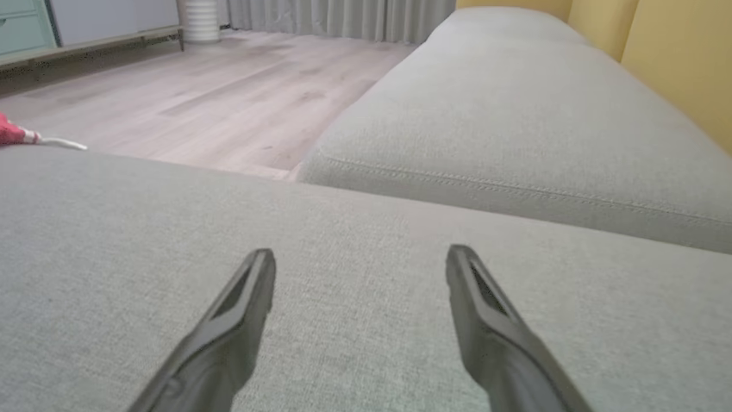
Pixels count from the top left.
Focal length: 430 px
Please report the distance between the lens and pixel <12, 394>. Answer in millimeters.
153 millimeters
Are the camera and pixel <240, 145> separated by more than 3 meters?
no
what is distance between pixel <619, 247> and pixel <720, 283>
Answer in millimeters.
58 millimeters
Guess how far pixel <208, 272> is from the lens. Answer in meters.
0.223 meters
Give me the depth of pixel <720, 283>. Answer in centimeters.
25.2 centimeters
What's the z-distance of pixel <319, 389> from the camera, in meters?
0.162 meters
